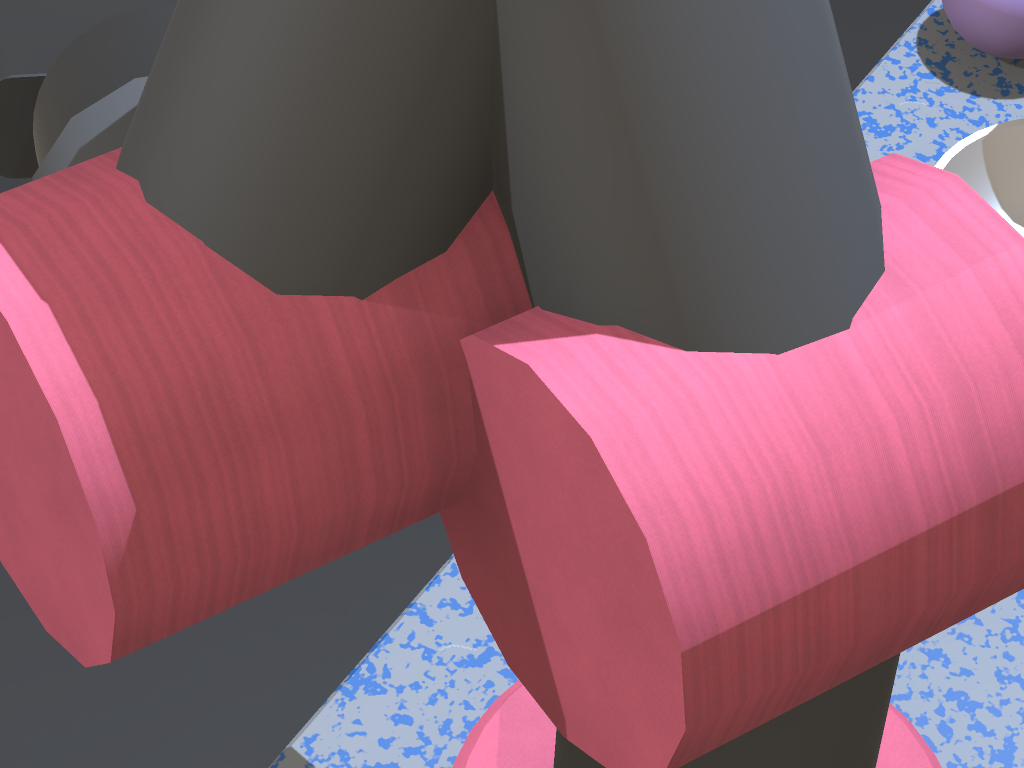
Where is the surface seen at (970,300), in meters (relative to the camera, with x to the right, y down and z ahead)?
(0.099, -0.018, 0.621)

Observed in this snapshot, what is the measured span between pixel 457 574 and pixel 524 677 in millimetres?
190

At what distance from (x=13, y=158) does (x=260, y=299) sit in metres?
0.179

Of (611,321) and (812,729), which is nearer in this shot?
(611,321)

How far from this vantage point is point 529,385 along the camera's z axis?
0.602 m

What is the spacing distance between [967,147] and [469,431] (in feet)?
1.212

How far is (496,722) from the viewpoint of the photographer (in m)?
0.778

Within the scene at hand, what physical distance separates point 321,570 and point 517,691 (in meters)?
1.024

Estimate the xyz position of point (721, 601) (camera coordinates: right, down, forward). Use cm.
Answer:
(4.3, 4.5, 59.0)

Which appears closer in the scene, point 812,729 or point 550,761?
point 812,729

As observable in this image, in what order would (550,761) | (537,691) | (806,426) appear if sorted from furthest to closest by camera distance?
(550,761), (537,691), (806,426)

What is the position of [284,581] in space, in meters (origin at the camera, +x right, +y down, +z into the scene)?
(-0.051, 0.044, 0.641)

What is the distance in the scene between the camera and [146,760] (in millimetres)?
1698

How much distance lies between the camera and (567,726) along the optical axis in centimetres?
65.7

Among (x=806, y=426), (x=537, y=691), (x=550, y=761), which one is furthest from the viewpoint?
(x=550, y=761)

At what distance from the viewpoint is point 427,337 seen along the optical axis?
62.2cm

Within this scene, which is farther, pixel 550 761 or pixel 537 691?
pixel 550 761

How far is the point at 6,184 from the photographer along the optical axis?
203.1 centimetres

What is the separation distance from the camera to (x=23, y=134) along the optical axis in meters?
0.760

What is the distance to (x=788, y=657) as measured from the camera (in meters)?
0.608

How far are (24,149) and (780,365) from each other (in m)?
0.251

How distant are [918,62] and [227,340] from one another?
482 mm

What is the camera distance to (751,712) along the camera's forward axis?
2.028 feet
